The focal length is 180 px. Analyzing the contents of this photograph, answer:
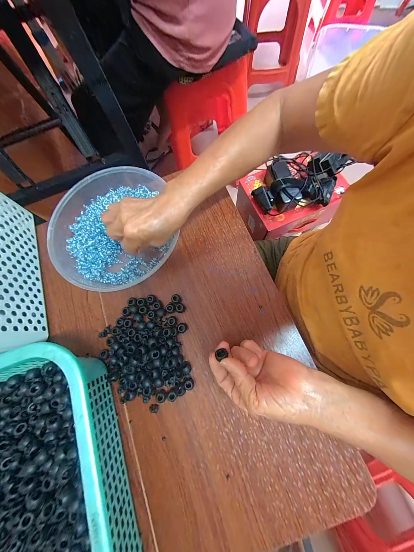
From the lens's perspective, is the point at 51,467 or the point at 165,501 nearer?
the point at 51,467

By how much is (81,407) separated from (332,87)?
0.400m

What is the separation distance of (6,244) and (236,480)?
1.571 feet

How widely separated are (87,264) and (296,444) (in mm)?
416

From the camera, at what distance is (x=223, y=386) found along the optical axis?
22.6 centimetres

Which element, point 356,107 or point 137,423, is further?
point 137,423

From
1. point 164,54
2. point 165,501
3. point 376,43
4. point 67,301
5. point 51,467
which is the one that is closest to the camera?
point 376,43

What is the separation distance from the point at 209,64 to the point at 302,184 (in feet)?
1.284

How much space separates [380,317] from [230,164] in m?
0.255

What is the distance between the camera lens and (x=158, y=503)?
0.743 feet

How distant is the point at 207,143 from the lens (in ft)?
3.721

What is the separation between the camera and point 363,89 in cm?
15.3

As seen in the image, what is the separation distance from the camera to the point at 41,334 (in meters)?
0.281

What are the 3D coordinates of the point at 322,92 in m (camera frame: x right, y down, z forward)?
(0.118, -0.186, 0.179)

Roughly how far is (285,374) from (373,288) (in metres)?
0.135

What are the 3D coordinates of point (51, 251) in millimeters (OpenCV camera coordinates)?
(-260, -41, 295)

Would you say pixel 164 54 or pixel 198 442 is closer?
pixel 198 442

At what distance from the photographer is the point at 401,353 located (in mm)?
172

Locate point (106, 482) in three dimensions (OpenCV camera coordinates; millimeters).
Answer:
(-110, 227, 194)

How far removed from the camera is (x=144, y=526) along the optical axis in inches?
8.82

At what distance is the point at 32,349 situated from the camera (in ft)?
0.637

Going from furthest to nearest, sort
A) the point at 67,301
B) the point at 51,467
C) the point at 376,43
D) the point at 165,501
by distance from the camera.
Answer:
the point at 67,301, the point at 165,501, the point at 51,467, the point at 376,43

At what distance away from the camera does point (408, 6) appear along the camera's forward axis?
1.356 m
